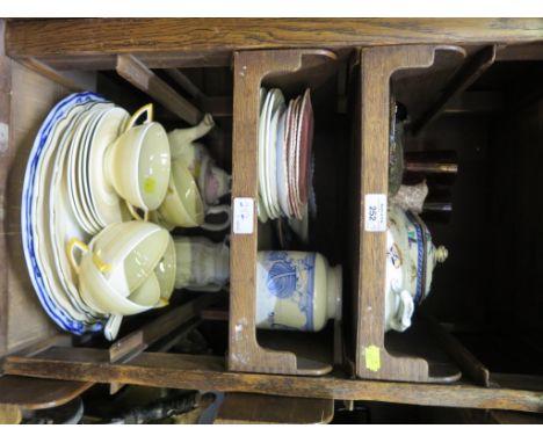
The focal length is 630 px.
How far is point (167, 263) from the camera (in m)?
0.832
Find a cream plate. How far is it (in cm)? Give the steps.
Pixel: (45, 219)
Opposite edges: (69, 115), (73, 319)
Apparent size = √((73 - 69)² + (319 - 115)²) = 204 px
Physical size ≈ 24.8 cm
Distance = focal length × physical size / apparent size = 630 × 24.8 / 204 = 76.6 cm
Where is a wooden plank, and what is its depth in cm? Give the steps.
Pixel: (376, 241)
Opposite edges: (376, 378), (381, 49)
Apparent size = √((381 - 376)² + (378 - 49)²) = 329 px
Physical size ≈ 37.3 cm
Distance = focal length × physical size / apparent size = 630 × 37.3 / 329 = 71.4 cm
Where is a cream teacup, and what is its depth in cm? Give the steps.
Pixel: (139, 162)
Opposite edges: (134, 212), (143, 107)
Apparent size = √((143 - 134)² + (212 - 107)²) = 105 px
Physical size ≈ 13.3 cm
Distance = focal length × physical size / apparent size = 630 × 13.3 / 105 = 79.8 cm
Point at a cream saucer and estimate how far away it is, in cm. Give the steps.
Pixel: (96, 167)
Opposite edges: (103, 226), (109, 109)
Apparent size = √((109 - 103)² + (226 - 109)²) = 117 px
Physical size ≈ 14.8 cm
Distance = focal length × physical size / apparent size = 630 × 14.8 / 117 = 79.7 cm
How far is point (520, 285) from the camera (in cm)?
96.8
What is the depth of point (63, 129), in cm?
77.7
